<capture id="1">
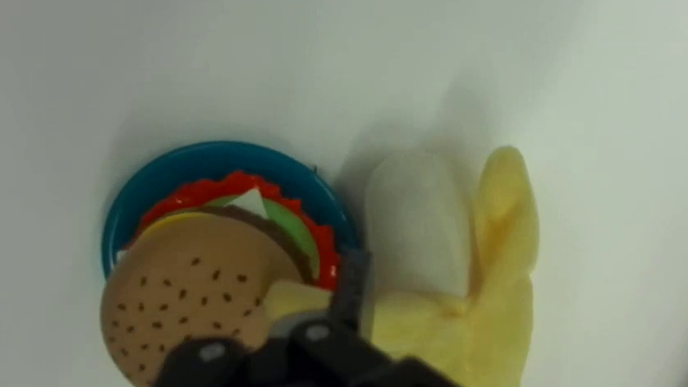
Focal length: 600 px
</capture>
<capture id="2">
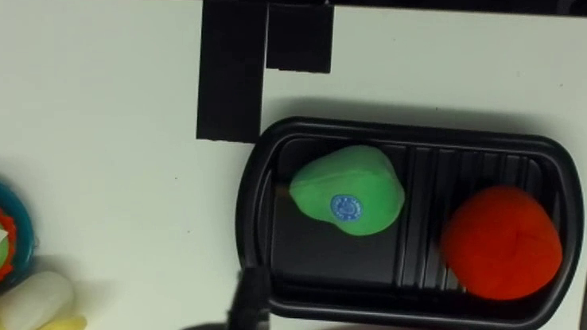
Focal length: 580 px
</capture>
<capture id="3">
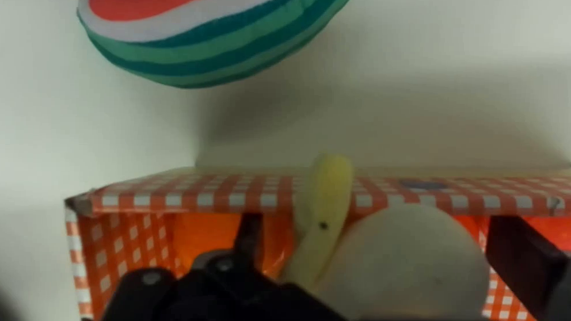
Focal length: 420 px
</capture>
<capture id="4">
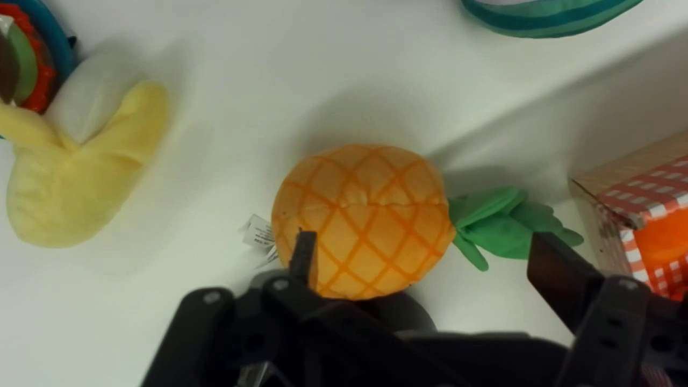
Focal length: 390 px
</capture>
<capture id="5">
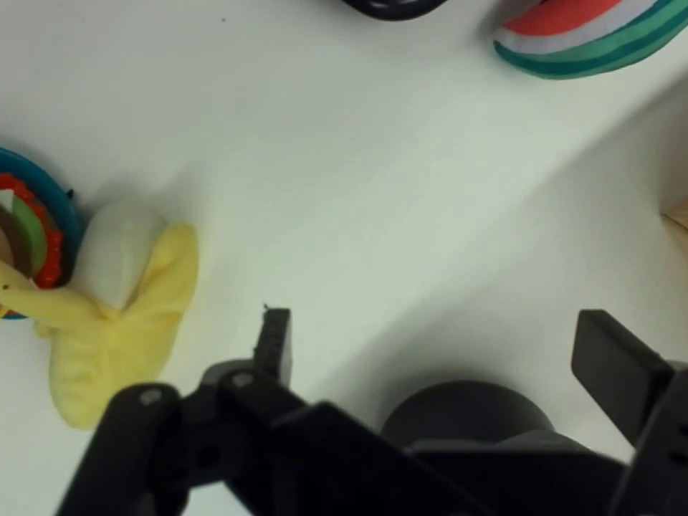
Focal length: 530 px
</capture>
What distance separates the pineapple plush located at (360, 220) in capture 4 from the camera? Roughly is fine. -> 0.19 m
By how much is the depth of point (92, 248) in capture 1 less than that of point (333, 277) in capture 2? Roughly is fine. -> 0.21 m
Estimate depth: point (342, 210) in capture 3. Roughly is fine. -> 0.14 m
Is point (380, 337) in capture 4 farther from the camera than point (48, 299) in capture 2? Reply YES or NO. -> NO
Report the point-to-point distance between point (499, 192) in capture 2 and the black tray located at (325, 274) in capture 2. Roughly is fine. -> 0.15 m
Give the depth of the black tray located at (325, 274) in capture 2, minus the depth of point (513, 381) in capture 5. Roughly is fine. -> 0.13 m
